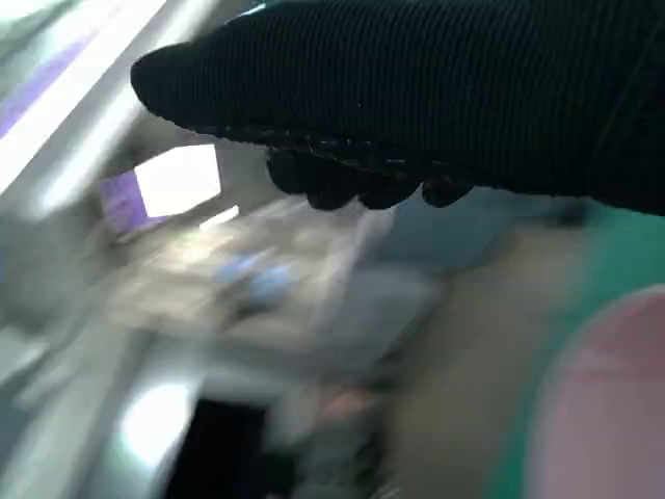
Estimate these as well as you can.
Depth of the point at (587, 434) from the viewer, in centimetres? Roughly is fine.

23

